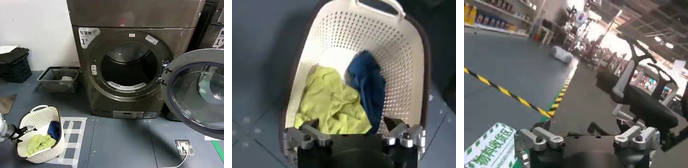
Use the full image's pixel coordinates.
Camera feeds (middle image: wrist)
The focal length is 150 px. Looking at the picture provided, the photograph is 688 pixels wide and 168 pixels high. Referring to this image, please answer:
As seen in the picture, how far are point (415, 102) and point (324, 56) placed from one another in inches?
13.22

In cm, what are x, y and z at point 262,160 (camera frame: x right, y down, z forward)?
(-26.5, 24.8, 48.6)

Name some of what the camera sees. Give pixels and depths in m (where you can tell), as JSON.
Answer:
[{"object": "yellow-green cloth", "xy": [325, 102]}, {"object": "blue cloth", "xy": [369, 86], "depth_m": 0.554}]

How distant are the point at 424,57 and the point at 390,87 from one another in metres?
0.163

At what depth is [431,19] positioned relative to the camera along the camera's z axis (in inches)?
30.87

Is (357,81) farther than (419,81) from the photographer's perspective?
Yes

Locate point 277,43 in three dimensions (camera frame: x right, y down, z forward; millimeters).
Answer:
(-257, -157, 585)

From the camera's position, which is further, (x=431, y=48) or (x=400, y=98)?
(x=431, y=48)

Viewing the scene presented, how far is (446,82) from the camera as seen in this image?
69.1 cm

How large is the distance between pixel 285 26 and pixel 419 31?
1.630 ft

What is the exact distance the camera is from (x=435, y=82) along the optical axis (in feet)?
2.240

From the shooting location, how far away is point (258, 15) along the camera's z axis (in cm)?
60.5

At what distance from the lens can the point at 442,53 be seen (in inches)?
28.93

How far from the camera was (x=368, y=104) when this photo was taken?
51.3 centimetres

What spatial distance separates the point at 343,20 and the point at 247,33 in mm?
387

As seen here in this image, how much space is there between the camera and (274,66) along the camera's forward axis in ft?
1.841

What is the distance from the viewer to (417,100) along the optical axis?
377 mm

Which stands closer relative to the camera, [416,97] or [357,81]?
[416,97]
